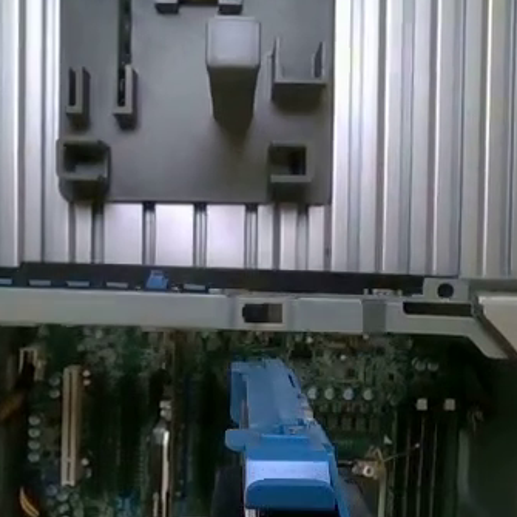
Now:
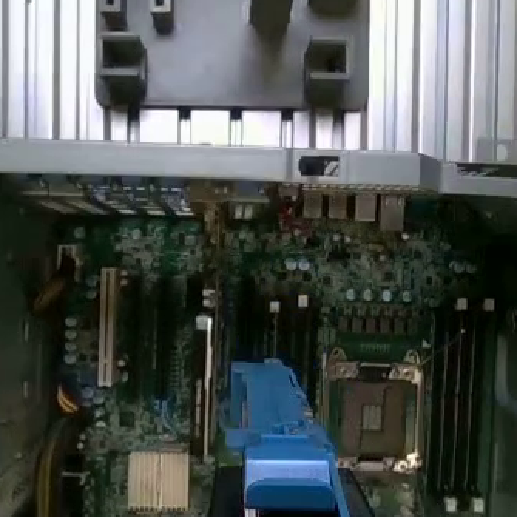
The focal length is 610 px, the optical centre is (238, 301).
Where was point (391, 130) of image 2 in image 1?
[355, 222]
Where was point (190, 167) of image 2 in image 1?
[140, 314]
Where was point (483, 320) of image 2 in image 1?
[445, 419]
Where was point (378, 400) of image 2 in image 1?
hidden
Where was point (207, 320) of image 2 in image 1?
[164, 433]
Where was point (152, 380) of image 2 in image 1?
[115, 477]
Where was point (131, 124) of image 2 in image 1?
[96, 216]
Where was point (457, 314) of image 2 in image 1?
[418, 413]
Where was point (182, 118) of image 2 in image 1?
[147, 210]
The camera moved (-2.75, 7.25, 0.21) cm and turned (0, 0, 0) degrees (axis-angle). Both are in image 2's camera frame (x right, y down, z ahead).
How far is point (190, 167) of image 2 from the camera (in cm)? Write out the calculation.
Same point in image 1: (140, 314)
Lens distortion: small
With the camera's turn undone = (140, 314) rotated by (0, 0, 0) degrees = (140, 314)
Parallax in y = 314 - 167 = 147 px
Pixels from centre = 314 - 301 = 13 px
Depth = (focal length * move down - pixels from centre * move ahead) / parallax = (610 * 7.25 - 13 * 0.21) / 147 = (4422.5 - 2.73) / 147 = 4419.77 / 147 = 30.1 cm
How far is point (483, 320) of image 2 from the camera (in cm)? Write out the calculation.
Same point in image 1: (445, 419)
Lens distortion: small
With the camera's turn undone = (445, 419) rotated by (0, 0, 0) degrees = (445, 419)
Parallax in y = 419 - 320 = 99 px
Pixels from centre = 419 - 301 = 118 px
Depth = (focal length * move down - pixels from centre * move ahead) / parallax = (610 * 7.25 - 118 * 0.21) / 99 = (4422.5 - 24.78) / 99 = 4397.72 / 99 = 44.4 cm
